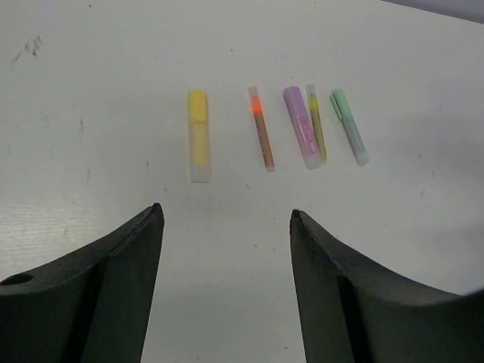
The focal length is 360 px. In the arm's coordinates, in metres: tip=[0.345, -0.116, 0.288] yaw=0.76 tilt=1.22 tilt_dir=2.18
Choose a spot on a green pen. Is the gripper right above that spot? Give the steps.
Green pen: at (339, 101)
Going straight down, the gripper lands at: (143, 260)
Error right in the picture ≈ 0.259 m
Error up in the picture ≈ 0.241 m
Picture right, in the arm's axes = (cos(yaw), sin(yaw)) = (cos(0.76), sin(0.76)) = (0.725, 0.689)
Picture up, in the arm's axes = (-sin(yaw), cos(yaw)) = (-0.689, 0.725)
Move = error right × picture right + error up × picture up = 0.259 × (0.725, 0.689) + 0.241 × (-0.689, 0.725) = (0.022, 0.353) m
Goal = tip + move = (0.345, -0.116) + (0.022, 0.353) = (0.367, 0.237) m
Length of the move = √(0.022² + 0.353²) = 0.354 m
Lined up (within 0.02 m)? 0.354 ≥ 0.02, so no
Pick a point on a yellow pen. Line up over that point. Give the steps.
Yellow pen: at (197, 96)
Going straight down, the gripper lands at: (143, 260)
Error right in the picture ≈ 0.047 m
Error up in the picture ≈ 0.206 m
Picture right, in the arm's axes = (cos(yaw), sin(yaw)) = (cos(0.76), sin(0.76)) = (0.725, 0.689)
Picture up, in the arm's axes = (-sin(yaw), cos(yaw)) = (-0.689, 0.725)
Move = error right × picture right + error up × picture up = 0.047 × (0.725, 0.689) + 0.206 × (-0.689, 0.725) = (-0.108, 0.182) m
Goal = tip + move = (0.345, -0.116) + (-0.108, 0.182) = (0.237, 0.066) m
Length of the move = √((-0.108)² + 0.182²) = 0.212 m
Already lined up (within 0.02 m)? 0.212 ≥ 0.02, so no
